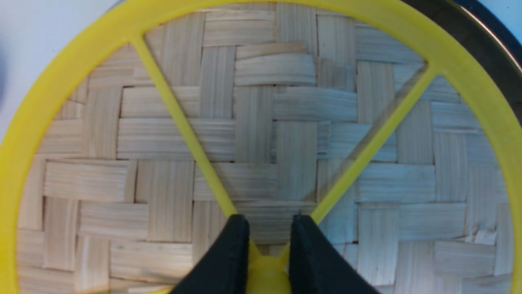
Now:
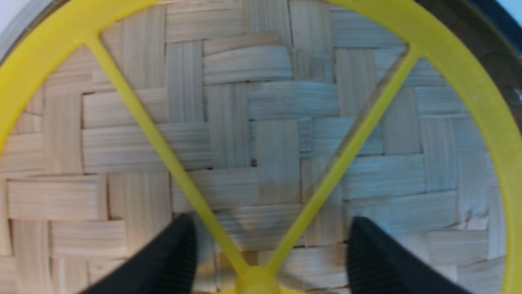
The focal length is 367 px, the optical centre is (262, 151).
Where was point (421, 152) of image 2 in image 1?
[433, 164]
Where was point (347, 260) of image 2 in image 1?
on the gripper
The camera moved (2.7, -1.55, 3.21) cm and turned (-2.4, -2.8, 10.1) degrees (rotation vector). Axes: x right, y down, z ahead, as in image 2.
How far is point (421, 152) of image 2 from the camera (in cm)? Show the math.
In image 1: (433, 164)
Lens distortion: small
Without the rotation = (433, 164) rotated by (2.4, 2.8, -10.1) degrees = (454, 116)
Parallax in y = 116 - 152 = -36 px
Pixels from centre = 116 - 151 = -35 px
Depth = (focal length · move down - pixels from centre · move ahead) / parallax = (367 · (-1.55) - (-35) · 3.21) / (-36) = (-568.85 - (-112.35)) / (-36) = -456.5 / (-36) = 12.7 cm
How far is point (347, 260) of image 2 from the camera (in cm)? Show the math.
In image 1: it moves with the camera, so can't triangulate
Estimated depth ≈ 11.4 cm
